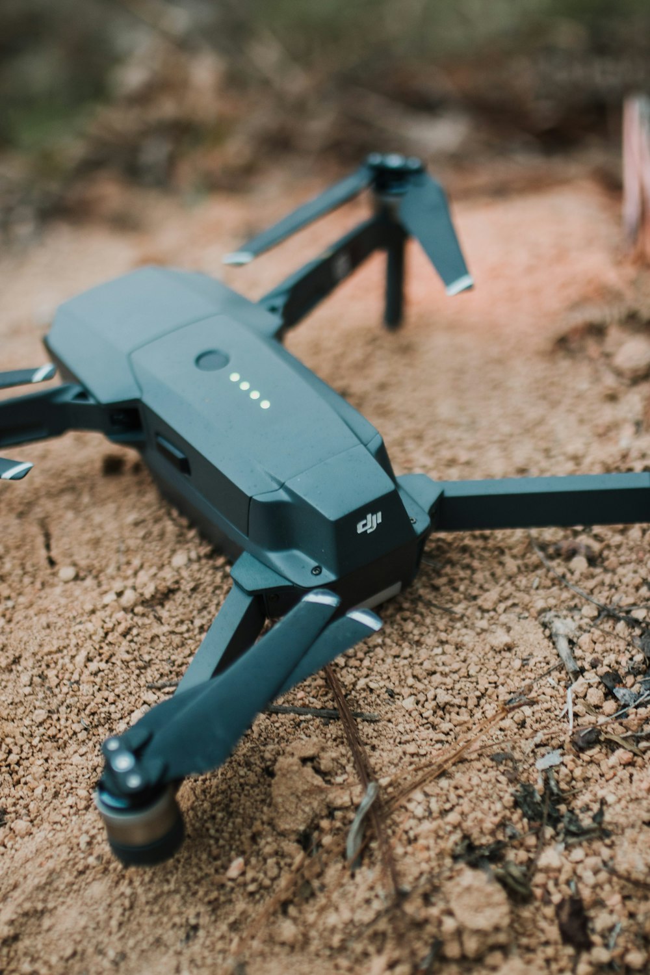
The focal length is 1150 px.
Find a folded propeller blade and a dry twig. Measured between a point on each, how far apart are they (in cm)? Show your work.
Folded propeller blade: at (236, 694), depth ~ 36.8 cm
Dry twig: at (363, 775), depth ~ 40.3 cm
Difference in the image plane ~ 5.4 cm
Depth difference = 40.3 - 36.8 = 3.5 cm
Distance = sqrt(difference in the image plane**2 + depth difference**2) = sqrt(5.4**2 + 3.5**2) = 6.4 cm
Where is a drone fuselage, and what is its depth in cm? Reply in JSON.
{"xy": [245, 435], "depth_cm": 43.3}
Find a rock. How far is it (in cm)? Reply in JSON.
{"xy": [478, 912], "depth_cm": 36.6}
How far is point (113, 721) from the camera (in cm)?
42.9
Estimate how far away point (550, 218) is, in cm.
73.1
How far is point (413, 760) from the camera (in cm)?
40.9
